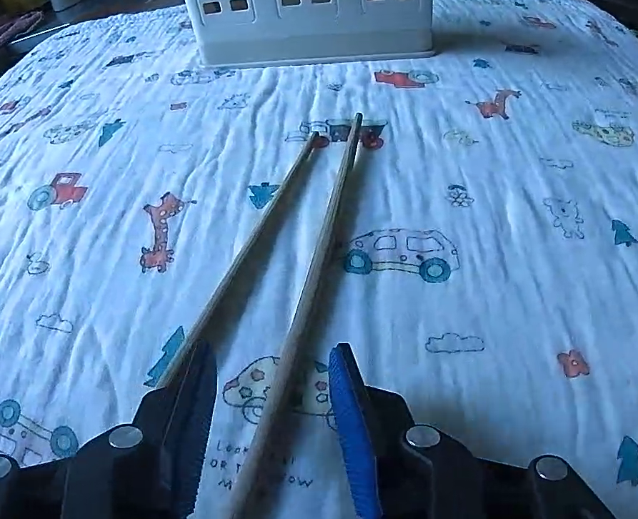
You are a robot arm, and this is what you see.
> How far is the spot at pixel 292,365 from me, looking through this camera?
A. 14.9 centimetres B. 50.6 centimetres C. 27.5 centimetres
A
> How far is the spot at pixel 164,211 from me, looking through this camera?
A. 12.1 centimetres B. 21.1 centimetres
B
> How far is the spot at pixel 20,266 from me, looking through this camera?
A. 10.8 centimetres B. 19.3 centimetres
B
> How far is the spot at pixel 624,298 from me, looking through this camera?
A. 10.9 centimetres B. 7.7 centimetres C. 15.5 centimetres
C
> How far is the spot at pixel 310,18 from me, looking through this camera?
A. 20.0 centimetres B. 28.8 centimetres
B
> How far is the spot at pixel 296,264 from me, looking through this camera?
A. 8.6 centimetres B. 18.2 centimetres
B
